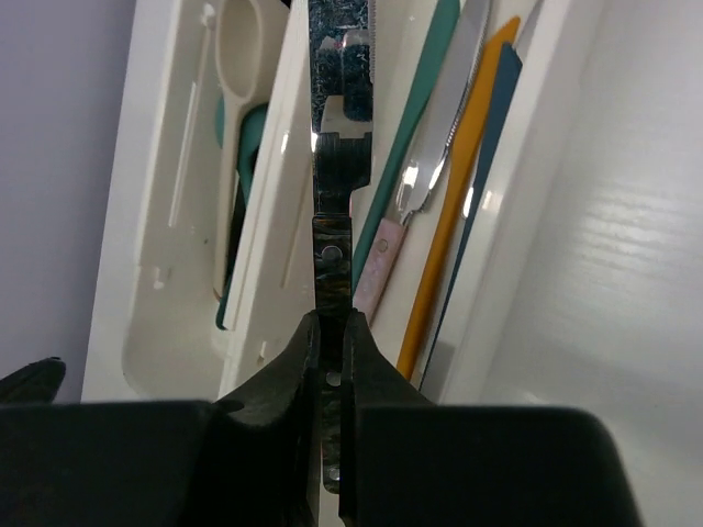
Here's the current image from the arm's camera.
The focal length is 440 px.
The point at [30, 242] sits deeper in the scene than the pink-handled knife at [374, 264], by 19 centimetres.
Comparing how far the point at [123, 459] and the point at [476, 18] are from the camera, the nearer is the point at [123, 459].
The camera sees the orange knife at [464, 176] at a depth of 18 centimetres.
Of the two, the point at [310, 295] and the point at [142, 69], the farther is the point at [142, 69].
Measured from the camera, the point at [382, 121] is 21 centimetres away.
